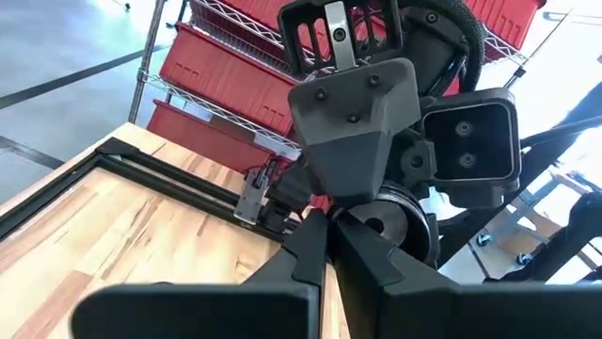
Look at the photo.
Input: the depth at the spot at pixel (39, 152)?
Output: About 1.42 metres.
Input: Give the depth of the spot at pixel (50, 146) relative to the camera.
Output: About 1.48 metres.
Input: please estimate depth for the spot at pixel (2, 161)
Output: About 1.29 metres.
Input: For my depth test, please say which of the spot at pixel (228, 231) and the spot at pixel (175, 86) is the farther object.
Output: The spot at pixel (175, 86).
Input: Which is the more distant of the spot at pixel (245, 37) and the spot at pixel (546, 216)?
Output: The spot at pixel (546, 216).
Input: Give an estimate of the distance between the spot at pixel (546, 216) and the spot at pixel (245, 37).
Output: About 2.85 metres.
Input: How far apart, point to point, are the spot at pixel (175, 86) and the spot at pixel (228, 231)?
Output: About 0.74 metres.
